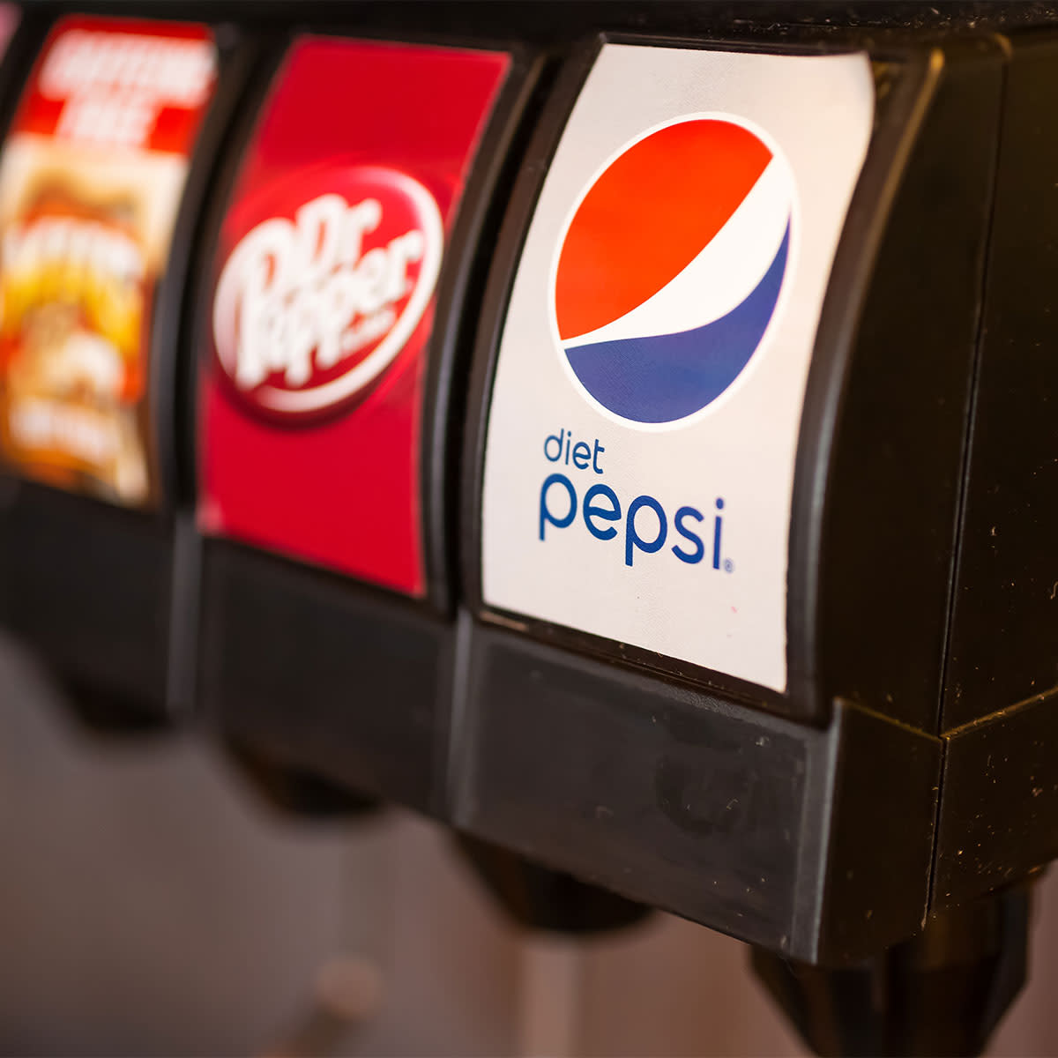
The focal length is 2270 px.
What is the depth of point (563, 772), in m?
0.43
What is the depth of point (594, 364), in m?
0.41
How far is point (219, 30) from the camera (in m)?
0.52
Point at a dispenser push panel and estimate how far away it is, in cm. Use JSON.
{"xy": [344, 400], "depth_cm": 45.9}
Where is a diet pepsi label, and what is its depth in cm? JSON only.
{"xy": [672, 351], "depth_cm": 39.9}
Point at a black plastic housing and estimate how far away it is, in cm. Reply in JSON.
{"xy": [856, 582], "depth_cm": 38.2}
